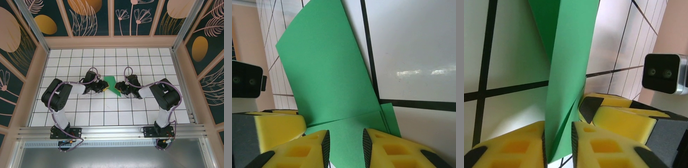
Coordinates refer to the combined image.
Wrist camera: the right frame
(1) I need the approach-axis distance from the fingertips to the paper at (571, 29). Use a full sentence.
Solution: Moving straight along its axis, the tool tip reaches the level of the paper at (571, 29) after 0.011 meters.
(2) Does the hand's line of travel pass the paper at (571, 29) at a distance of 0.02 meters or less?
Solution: no
